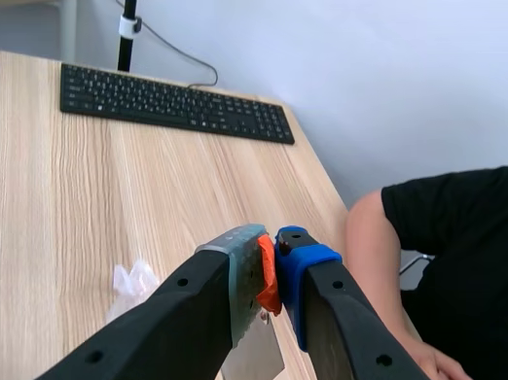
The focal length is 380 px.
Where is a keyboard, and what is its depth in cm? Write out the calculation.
Pixel: (177, 102)
Opposite edges: (60, 87), (288, 122)
Apparent size = sqrt((288 - 60)**2 + (122 - 87)**2) = 231 px
Actual size ~ 41.0 cm
Depth = focal length * actual size / apparent size = 380 * 41.0 / 231 = 67.4 cm
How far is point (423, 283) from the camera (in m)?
0.646
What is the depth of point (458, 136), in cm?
79.5
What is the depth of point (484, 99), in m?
0.736
